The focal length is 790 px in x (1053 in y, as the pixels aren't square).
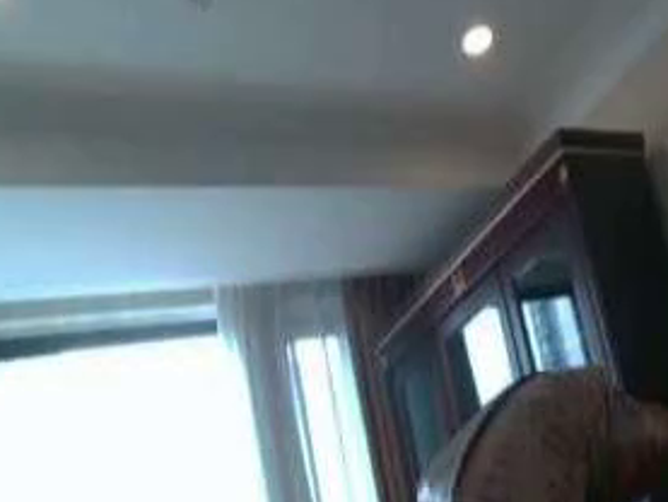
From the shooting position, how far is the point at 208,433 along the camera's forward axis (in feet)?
12.735

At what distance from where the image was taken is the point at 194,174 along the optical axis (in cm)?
284.2

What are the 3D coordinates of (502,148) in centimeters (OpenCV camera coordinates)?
(76.4, -34.8, 349.3)

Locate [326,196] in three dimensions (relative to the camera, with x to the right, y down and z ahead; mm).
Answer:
(-16, -156, 3124)

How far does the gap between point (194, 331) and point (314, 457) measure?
75.4 centimetres

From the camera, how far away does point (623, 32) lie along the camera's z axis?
291.2 centimetres

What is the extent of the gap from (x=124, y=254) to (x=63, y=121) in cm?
53.8

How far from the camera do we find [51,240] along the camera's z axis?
114.94 inches

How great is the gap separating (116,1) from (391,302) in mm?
2150

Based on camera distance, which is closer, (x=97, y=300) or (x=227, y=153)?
(x=227, y=153)

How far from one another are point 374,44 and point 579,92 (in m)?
0.940

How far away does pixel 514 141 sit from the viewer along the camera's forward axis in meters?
3.538

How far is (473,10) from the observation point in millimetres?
2814

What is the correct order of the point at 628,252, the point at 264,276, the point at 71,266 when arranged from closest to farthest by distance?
the point at 628,252, the point at 71,266, the point at 264,276

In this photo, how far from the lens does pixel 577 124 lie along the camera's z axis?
322.9cm

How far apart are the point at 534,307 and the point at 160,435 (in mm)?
1877

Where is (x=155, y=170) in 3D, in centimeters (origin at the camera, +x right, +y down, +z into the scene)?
(-57.9, -19.8, 278.9)

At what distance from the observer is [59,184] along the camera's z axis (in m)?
2.649

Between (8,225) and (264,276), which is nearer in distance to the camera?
(8,225)

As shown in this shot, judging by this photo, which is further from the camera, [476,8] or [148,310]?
[148,310]

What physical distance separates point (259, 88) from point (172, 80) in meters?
0.303

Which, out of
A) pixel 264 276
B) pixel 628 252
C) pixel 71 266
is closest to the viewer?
pixel 628 252

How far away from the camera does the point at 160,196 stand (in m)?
2.839
